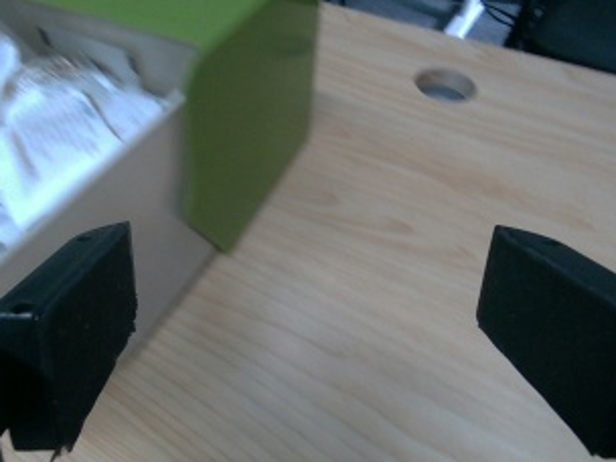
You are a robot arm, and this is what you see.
the spot at <260, 219> distance from lens: 27.2 cm.
camera range to the spot at <365, 232>: 27.2 cm.
spatial distance the spot at <365, 232> to the spot at <138, 203>: 14.6 cm.
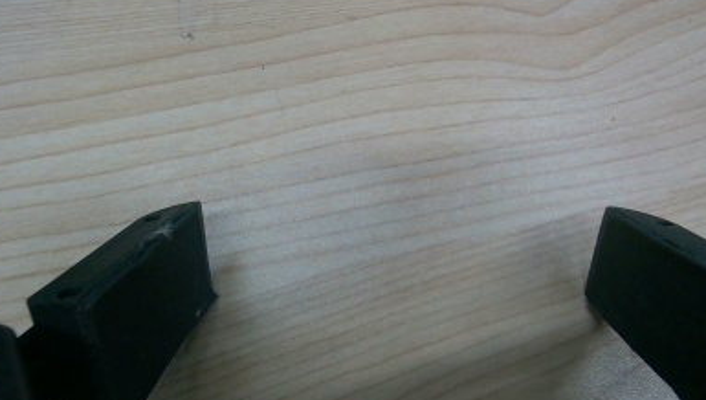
the spot at <341, 87> distance from lens: 12.8 cm.
camera range to the spot at <116, 331>: 6.1 cm.
spatial distance the spot at <341, 87> to the spot at <129, 333>: 9.2 cm.
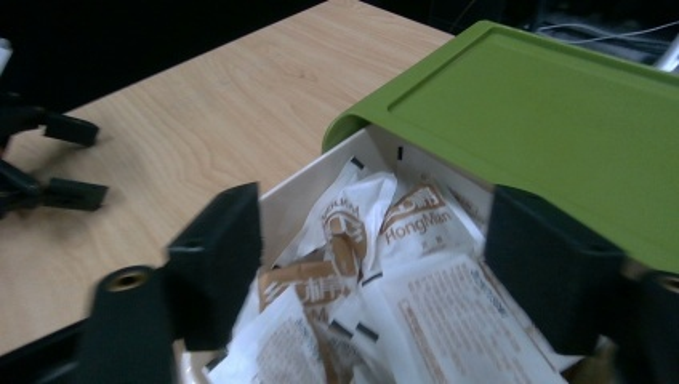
the spot at <455, 133> distance from lens: 14.9 cm.
camera range to the spot at <385, 148>: 18.4 cm.
spatial distance the spot at <591, 79> to the spot at <585, 199>: 8.9 cm.
